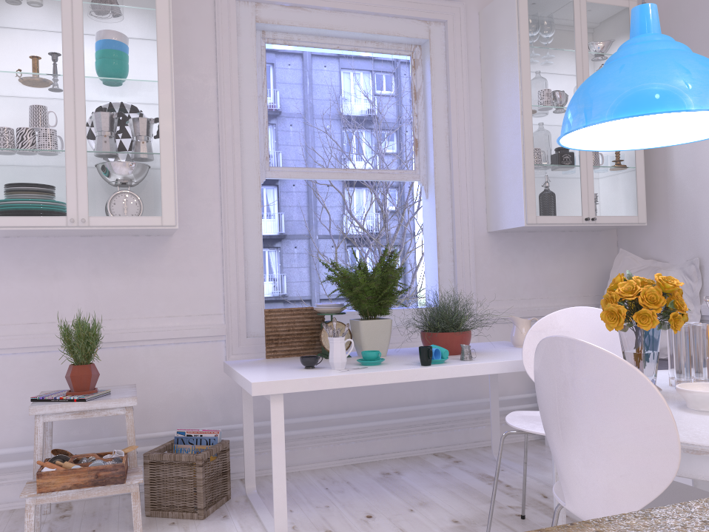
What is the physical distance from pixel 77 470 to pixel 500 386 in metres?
2.39

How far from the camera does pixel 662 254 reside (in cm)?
384

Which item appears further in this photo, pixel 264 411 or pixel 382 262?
pixel 264 411

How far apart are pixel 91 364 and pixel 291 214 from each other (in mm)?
4356

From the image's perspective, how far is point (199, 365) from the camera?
331cm

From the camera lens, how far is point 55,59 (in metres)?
2.77

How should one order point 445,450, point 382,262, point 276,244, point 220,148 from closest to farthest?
point 382,262 → point 220,148 → point 445,450 → point 276,244

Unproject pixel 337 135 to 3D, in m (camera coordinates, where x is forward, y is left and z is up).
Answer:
(3.75, 0.10, 0.74)

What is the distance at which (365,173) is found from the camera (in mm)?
3780

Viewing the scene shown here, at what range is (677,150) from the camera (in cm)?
372

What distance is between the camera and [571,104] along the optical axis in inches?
81.8

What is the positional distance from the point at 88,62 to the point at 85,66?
24 millimetres

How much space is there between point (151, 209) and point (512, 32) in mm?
2147

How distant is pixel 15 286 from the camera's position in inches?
120

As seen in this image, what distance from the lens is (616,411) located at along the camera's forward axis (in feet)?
4.22

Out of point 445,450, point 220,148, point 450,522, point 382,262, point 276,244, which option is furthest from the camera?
point 276,244

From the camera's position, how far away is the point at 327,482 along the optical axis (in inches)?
126

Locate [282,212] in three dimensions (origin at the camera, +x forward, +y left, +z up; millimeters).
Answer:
(6897, 758, 559)

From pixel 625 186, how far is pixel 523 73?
882 millimetres

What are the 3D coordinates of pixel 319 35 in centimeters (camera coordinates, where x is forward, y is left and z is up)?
(372, 20, 130)

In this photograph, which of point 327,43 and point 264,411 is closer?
point 264,411

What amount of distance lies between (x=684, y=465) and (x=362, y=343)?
5.84 feet

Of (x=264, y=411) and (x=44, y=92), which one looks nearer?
(x=44, y=92)
